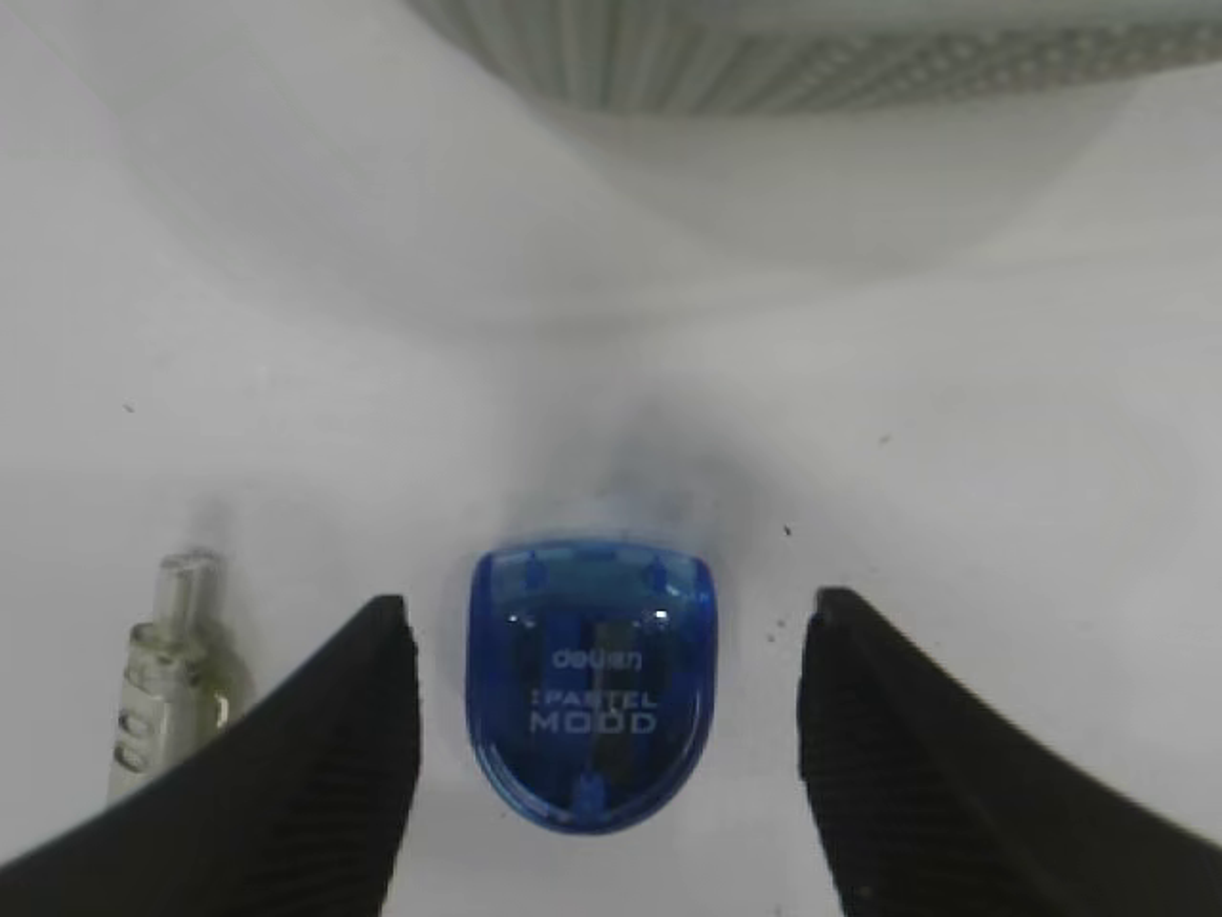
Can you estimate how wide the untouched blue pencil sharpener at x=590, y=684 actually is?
Around 36 millimeters
